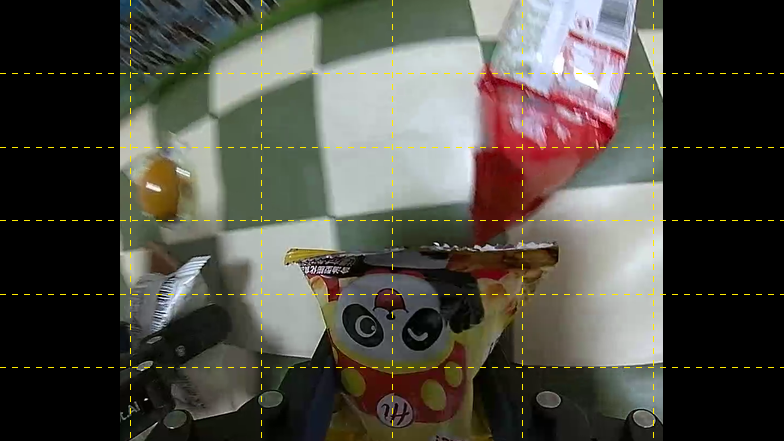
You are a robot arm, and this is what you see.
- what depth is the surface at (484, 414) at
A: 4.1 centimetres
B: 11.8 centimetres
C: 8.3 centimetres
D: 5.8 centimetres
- C
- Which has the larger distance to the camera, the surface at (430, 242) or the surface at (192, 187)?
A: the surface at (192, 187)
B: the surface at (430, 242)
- A
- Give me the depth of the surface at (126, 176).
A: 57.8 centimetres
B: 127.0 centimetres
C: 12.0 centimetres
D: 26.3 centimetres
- D
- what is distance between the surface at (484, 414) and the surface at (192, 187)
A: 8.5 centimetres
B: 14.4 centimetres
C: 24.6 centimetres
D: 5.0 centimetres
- C
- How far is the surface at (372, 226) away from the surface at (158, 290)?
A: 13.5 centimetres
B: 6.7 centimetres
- A
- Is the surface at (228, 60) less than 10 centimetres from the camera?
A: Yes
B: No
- B
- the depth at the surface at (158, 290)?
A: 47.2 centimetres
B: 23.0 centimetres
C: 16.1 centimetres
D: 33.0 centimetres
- C
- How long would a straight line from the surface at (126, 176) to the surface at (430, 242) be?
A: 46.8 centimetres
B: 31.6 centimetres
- B
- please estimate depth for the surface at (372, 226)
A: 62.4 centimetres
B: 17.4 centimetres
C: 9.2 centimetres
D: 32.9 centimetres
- B
